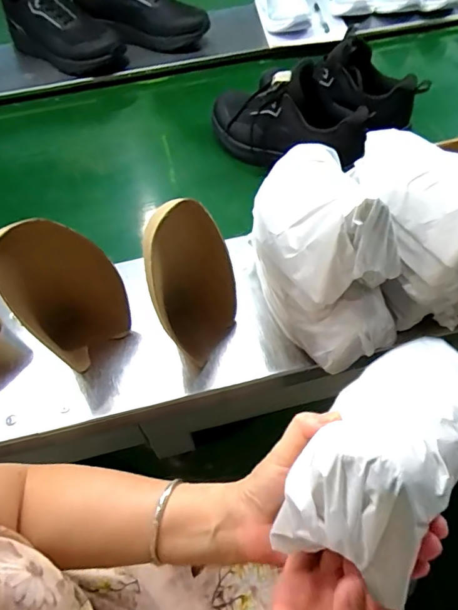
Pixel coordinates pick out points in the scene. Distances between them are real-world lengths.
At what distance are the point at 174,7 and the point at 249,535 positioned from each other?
3.329 ft

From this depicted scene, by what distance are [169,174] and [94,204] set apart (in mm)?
140

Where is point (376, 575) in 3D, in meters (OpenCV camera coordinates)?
(0.079, 0.145, 0.236)

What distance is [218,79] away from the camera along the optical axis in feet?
3.30

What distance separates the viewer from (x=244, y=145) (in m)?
0.77

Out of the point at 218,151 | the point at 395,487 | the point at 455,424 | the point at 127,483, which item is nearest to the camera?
the point at 395,487

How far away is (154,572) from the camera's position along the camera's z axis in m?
0.52

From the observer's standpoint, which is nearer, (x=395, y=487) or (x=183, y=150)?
(x=395, y=487)

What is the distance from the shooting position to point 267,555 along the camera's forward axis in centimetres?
31.1

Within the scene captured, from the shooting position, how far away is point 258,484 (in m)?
0.32

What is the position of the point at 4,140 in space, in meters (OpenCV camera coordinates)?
(-0.452, -0.330, 0.887)

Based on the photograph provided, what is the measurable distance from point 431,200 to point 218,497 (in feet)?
1.07

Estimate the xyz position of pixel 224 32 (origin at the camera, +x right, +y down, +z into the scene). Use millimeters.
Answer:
(-9, -617, 998)

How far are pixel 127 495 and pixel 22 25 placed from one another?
1.03 m

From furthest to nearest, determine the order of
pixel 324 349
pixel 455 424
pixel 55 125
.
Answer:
pixel 55 125 → pixel 324 349 → pixel 455 424

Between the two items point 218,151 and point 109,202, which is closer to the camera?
point 109,202

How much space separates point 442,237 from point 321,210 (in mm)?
116

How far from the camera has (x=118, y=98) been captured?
96.3 centimetres

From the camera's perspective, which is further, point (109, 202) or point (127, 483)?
point (109, 202)

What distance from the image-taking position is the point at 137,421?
0.52 m

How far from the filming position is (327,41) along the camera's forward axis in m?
1.02

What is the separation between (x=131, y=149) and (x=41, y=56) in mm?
369

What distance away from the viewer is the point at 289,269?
43.4 centimetres
